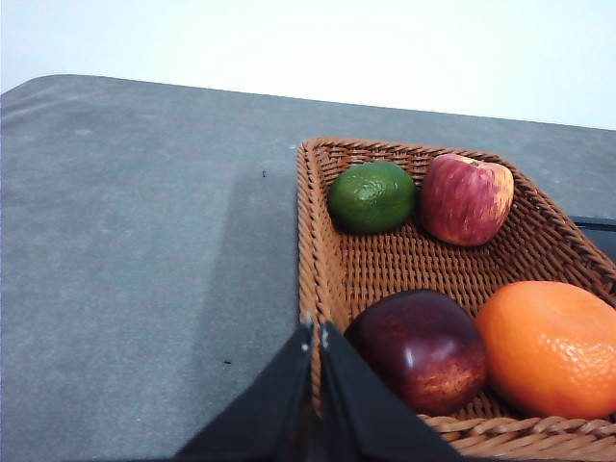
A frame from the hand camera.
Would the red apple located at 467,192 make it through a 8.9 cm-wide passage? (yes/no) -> Yes.
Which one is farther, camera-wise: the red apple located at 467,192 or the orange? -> The red apple.
